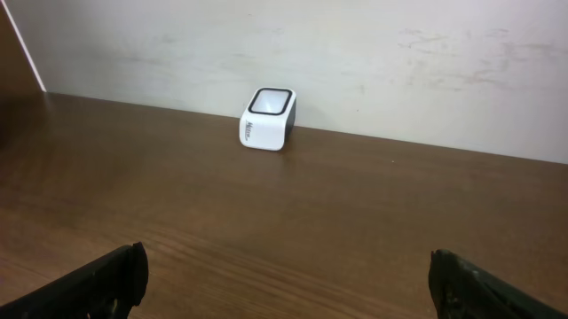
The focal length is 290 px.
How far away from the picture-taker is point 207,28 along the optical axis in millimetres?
634

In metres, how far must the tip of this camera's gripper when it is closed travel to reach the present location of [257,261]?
0.24

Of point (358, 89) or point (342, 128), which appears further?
point (342, 128)

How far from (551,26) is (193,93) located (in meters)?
0.69

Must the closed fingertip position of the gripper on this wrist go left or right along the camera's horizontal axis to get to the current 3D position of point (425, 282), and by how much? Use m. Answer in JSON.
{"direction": "right", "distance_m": 0.147}

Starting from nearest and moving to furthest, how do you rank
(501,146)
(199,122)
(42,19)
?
(501,146), (199,122), (42,19)

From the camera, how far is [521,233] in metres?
0.35

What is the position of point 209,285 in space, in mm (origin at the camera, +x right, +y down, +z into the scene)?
(-72, 128, 289)

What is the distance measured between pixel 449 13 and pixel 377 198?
1.084ft

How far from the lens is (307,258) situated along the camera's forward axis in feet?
1.05

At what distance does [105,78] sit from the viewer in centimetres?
80.6

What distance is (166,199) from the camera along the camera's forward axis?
417 mm

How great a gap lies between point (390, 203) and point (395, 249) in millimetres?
91

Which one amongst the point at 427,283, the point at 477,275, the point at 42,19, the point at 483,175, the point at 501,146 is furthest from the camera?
the point at 42,19

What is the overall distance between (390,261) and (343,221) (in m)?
0.08

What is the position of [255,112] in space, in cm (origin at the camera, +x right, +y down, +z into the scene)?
(-5.0, -8.9, 55.4)

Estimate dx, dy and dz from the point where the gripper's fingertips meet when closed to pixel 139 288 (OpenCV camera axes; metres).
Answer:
(-0.048, 0.010, 0.003)

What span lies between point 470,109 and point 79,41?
960 millimetres

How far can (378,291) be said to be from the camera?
28.2 cm

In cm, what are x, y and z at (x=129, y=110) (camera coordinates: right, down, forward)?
(-40.6, -12.9, 76.4)

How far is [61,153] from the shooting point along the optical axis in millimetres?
544

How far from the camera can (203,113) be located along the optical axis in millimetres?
735

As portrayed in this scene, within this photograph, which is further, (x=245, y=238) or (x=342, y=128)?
(x=342, y=128)

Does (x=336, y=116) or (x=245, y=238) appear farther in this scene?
(x=336, y=116)

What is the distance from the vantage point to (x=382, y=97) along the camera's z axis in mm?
569

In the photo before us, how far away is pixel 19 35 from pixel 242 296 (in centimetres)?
105.5

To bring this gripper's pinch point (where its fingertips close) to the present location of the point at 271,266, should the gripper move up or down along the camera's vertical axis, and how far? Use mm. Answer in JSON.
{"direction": "down", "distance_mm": 82}
